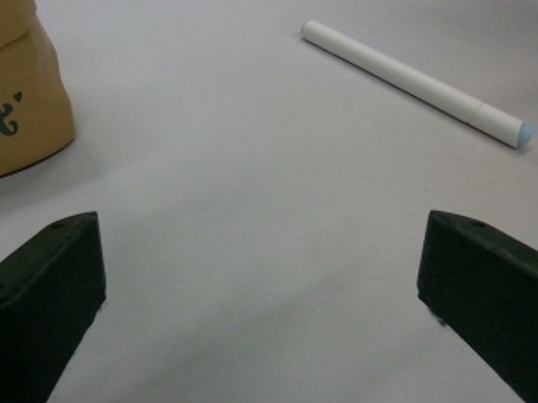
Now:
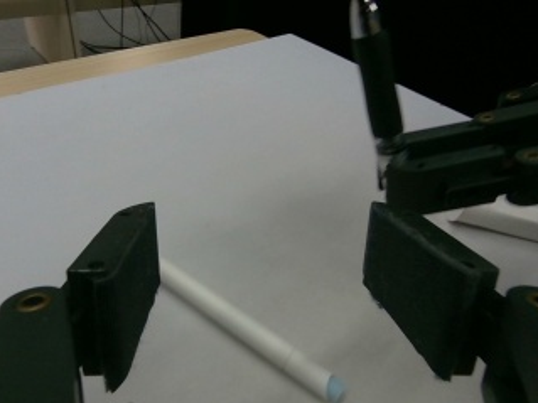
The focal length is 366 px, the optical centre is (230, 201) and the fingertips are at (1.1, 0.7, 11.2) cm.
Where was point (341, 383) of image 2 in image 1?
[533, 128]
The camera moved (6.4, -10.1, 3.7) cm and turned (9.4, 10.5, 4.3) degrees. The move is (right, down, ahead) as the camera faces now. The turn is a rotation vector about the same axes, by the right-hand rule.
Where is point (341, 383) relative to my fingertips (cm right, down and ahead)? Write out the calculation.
Match in image 1: (533, 128)
Lens distortion: small
Without the rotation = (533, 128) rotated by (-9.4, -10.5, -4.3) degrees = (426, 177)
Parallax in y = 177 - 383 = -206 px
Pixels from centre = 177 - 201 = -24 px
Depth = (focal length * move down - pixels from centre * move ahead) / parallax = (366 * (-10.1) - (-24) * 3.7) / (-206) = (-3696.6 - (-88.8)) / (-206) = -3607.8 / (-206) = 17.5 cm
Right of the camera = (x - centre x) * depth / focal length = (341 - 230) * 17.5 / 366 = 5.3 cm
Down from the camera = (y - centre y) * depth / focal length = (383 - 201) * 17.5 / 366 = 8.7 cm
From the fingertips = (right, down, depth) - fingertips = (5.3, 8.7, 17.5) - (1.1, 0.7, 11.2) = (4.2, 8.0, 6.3) cm
Would closing now pinch that exact spot? no
